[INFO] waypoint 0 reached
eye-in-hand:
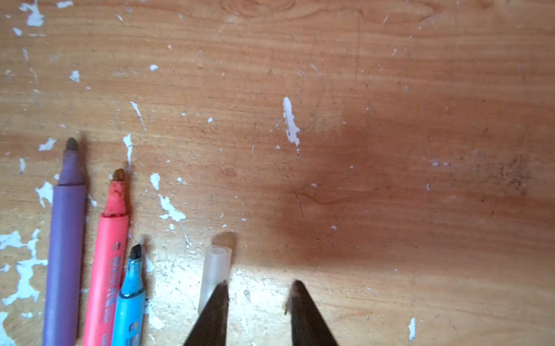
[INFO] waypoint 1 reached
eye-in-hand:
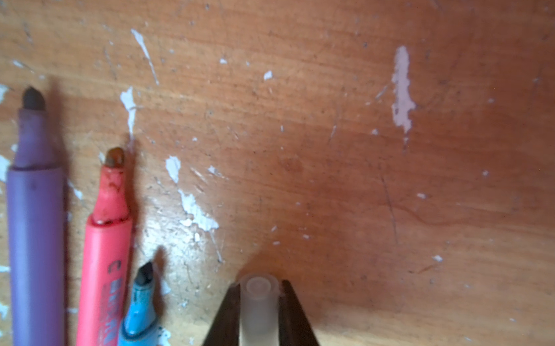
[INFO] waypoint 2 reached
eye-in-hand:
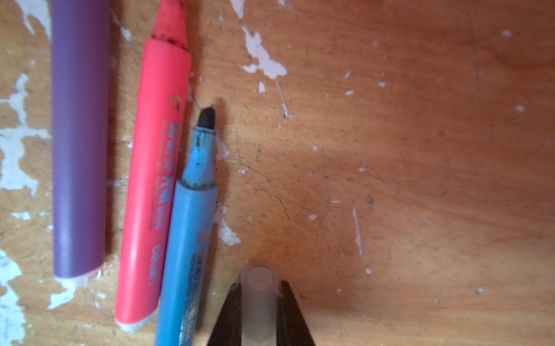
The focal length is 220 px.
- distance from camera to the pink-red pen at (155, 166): 7.2 cm
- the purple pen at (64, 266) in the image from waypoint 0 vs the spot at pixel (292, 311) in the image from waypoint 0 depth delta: 2.6 cm
